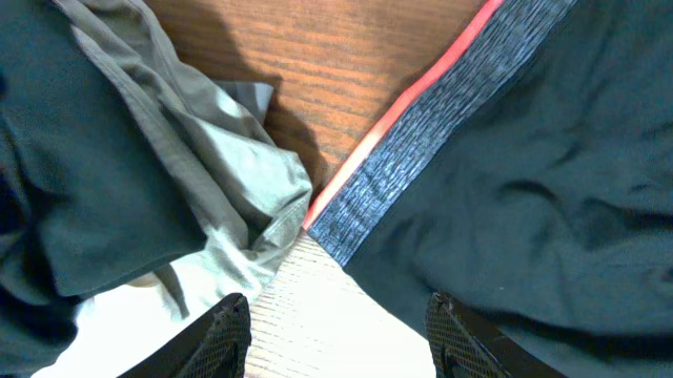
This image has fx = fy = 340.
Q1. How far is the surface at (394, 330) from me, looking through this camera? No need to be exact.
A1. ~0.25 metres.

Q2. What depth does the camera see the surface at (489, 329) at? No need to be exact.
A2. ~0.07 metres.

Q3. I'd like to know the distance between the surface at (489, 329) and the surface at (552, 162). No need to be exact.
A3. ~0.20 metres.

